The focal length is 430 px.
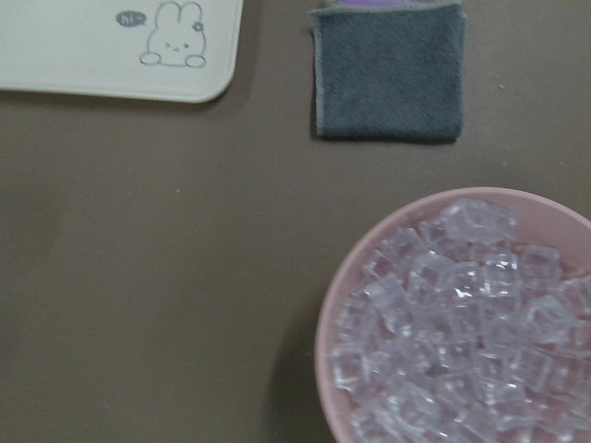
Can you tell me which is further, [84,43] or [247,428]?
[84,43]

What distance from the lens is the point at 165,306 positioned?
1.181 feet

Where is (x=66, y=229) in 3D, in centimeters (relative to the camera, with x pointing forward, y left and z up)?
(37.2, 20.0, -0.8)

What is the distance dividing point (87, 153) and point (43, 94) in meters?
0.072

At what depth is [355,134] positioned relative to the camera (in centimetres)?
36.2

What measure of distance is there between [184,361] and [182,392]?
0.025 metres

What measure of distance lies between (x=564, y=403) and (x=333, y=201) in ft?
0.704

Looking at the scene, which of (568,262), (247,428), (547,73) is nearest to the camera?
(568,262)

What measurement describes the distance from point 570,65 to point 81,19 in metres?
0.441

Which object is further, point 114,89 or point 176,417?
point 114,89

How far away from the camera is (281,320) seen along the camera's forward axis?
1.162 ft

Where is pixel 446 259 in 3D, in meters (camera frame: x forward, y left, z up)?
(0.294, -0.103, -0.027)

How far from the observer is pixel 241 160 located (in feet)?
1.223

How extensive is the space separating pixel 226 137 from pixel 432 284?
0.210 m

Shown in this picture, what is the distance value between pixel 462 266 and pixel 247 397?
0.198 metres

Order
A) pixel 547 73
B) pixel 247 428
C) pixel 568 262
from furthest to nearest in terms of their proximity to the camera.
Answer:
pixel 547 73, pixel 247 428, pixel 568 262

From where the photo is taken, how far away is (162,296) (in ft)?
1.185

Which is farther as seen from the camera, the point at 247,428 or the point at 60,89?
the point at 60,89

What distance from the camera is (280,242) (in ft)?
1.190

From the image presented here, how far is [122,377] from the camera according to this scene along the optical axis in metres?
0.354

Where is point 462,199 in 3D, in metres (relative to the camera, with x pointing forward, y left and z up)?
(0.268, -0.104, 0.013)

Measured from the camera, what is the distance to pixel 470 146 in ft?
1.198

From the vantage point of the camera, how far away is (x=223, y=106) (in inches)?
14.94
